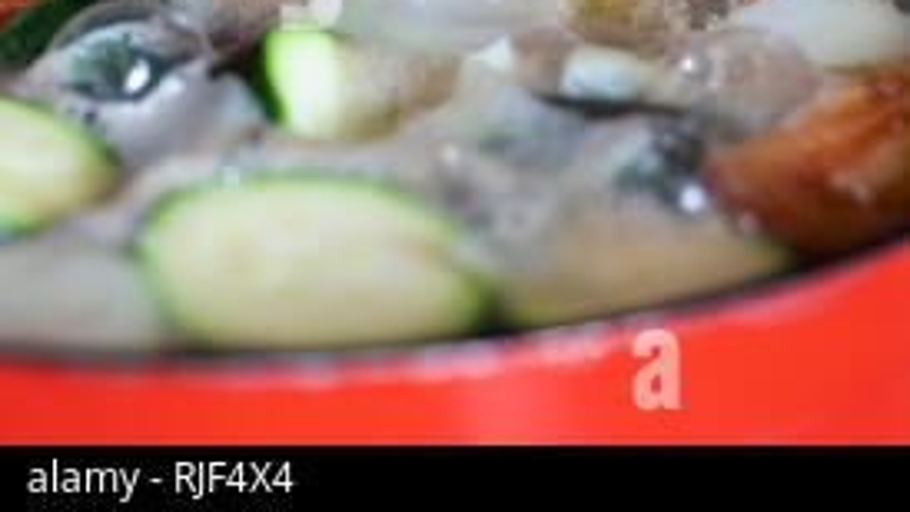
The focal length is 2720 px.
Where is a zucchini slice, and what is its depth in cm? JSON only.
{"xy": [307, 264], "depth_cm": 37.8}
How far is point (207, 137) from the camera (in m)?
0.405
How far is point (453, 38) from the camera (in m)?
0.434
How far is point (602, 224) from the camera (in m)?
0.393
